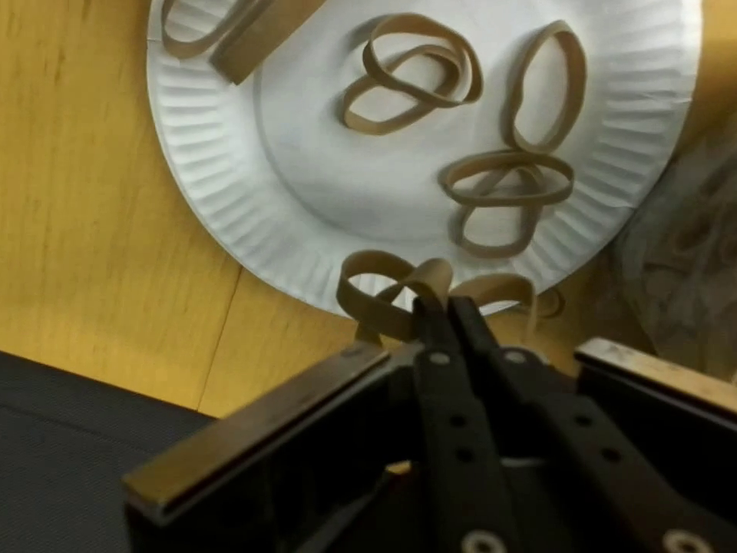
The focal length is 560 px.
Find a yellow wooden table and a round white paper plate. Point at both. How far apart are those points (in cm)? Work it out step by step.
Yellow wooden table: at (53, 191), depth ~ 30.1 cm
Round white paper plate: at (321, 176), depth ~ 27.6 cm
Offset across the image ~ 14.4 cm
Depth offset = 30.1 - 27.6 = 2.5 cm
Distance = sqrt(offset across the image**2 + depth offset**2) = sqrt(14.4**2 + 2.5**2) = 14.6 cm
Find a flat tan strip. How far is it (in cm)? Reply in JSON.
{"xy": [266, 38], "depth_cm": 23.4}
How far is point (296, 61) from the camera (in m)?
0.244
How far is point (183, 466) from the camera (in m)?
0.091
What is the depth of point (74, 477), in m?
0.387
